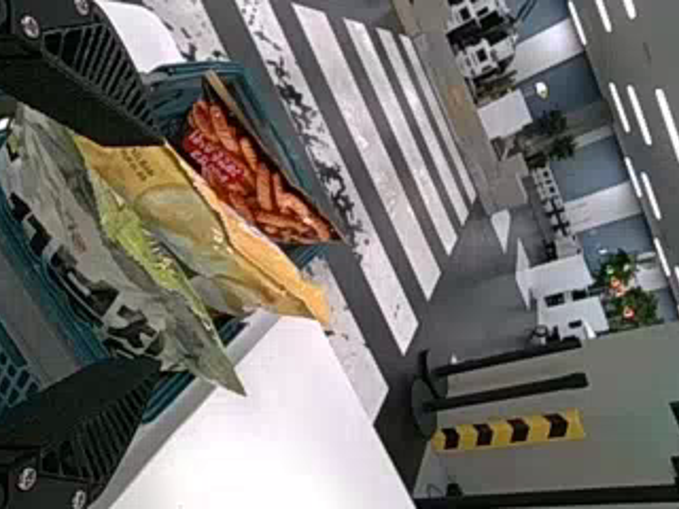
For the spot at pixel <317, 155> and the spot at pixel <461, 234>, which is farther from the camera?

Of the spot at pixel <317, 155> and the spot at pixel <461, 234>, the one with the larger depth is the spot at pixel <461, 234>.

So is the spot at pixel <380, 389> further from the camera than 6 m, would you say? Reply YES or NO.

NO

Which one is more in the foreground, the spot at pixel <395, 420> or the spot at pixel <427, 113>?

Of the spot at pixel <395, 420> and the spot at pixel <427, 113>, the one in front from the camera's view is the spot at pixel <395, 420>.

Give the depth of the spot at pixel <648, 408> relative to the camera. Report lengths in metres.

The spot at pixel <648, 408> has a depth from the camera of 2.25 m.

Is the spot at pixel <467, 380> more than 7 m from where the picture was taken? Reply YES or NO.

NO

